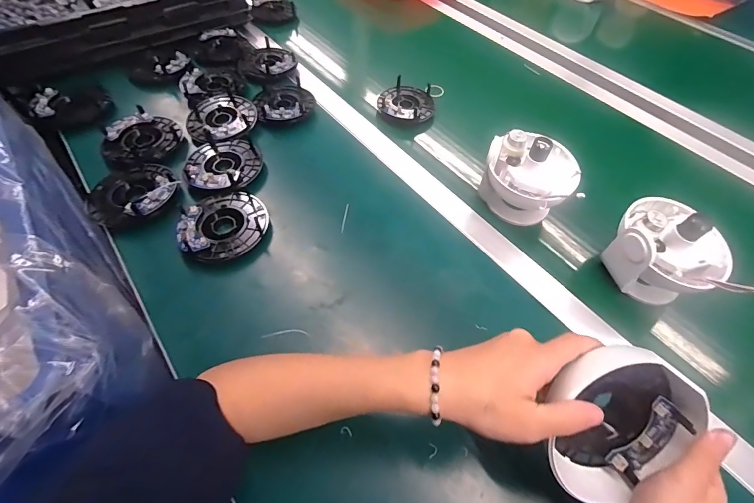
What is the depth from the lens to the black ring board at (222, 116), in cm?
59.4
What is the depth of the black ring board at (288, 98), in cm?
63.1
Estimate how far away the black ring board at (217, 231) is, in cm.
47.2
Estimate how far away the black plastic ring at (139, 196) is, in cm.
48.5
